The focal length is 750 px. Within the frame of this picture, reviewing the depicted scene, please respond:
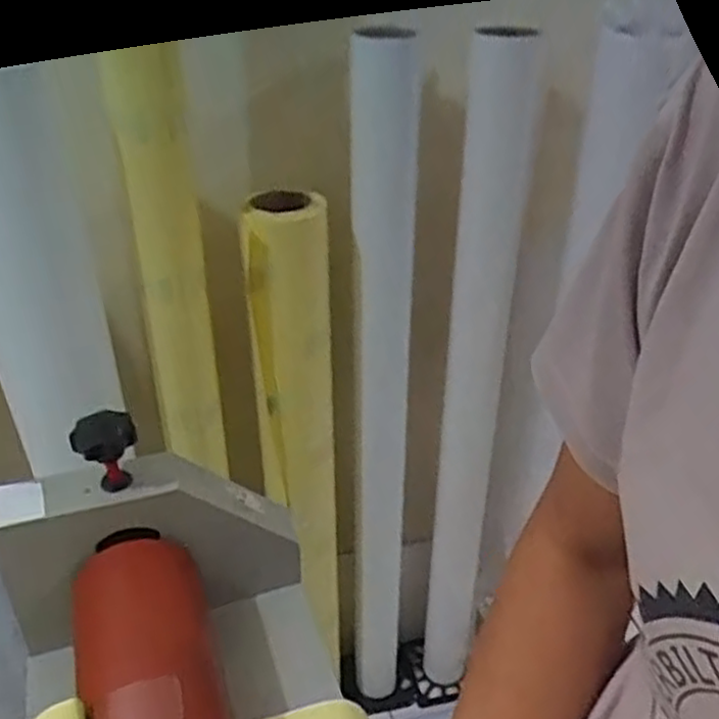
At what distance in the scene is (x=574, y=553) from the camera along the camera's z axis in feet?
1.50

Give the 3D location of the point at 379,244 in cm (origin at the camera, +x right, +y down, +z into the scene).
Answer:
(2.9, -17.0, 110.8)

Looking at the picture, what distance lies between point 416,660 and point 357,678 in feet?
0.55

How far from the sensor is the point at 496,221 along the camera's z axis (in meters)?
1.06

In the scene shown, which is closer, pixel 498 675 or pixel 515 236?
pixel 498 675

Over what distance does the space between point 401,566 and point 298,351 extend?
0.64m

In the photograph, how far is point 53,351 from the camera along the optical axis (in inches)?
47.63

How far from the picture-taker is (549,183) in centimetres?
110.8

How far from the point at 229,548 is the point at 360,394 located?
0.33 meters

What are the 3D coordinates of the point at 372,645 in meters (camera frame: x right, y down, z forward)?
(0.026, 0.593, 1.552)

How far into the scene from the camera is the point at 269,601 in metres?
0.88

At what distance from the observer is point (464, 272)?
1.08m

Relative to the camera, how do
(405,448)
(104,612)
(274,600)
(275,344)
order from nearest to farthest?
(104,612) < (274,600) < (275,344) < (405,448)

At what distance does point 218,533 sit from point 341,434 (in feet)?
1.04

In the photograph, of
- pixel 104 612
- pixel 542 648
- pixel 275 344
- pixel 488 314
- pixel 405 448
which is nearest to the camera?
pixel 542 648

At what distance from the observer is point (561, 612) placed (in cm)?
45.7

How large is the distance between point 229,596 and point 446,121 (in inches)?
29.08

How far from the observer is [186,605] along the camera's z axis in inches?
26.76

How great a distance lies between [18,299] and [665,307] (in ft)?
2.99

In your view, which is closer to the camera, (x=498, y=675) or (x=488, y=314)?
(x=498, y=675)

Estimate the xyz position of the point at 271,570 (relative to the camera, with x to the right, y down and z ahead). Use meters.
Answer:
(-0.126, 0.301, 1.069)

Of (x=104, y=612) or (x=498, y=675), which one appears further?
(x=104, y=612)

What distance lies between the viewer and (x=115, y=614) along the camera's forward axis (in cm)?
66.1
